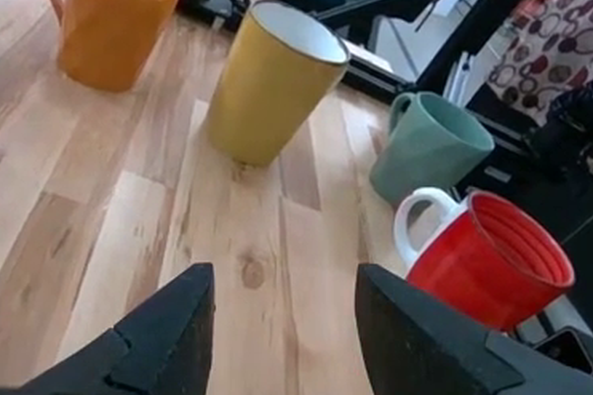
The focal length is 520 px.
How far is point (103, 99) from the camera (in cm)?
44.2
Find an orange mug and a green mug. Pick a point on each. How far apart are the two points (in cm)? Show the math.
Orange mug: pixel (115, 8), depth ≈ 39.7 cm
Green mug: pixel (441, 143), depth ≈ 48.0 cm
Gap in the image plane ≈ 29.7 cm
Depth gap = 48.0 − 39.7 = 8.3 cm
Straight-line distance = √(gap in the image plane² + depth gap²) = √(29.7² + 8.3²) = 30.8 cm
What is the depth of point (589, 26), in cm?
256.2
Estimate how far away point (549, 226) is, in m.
2.71
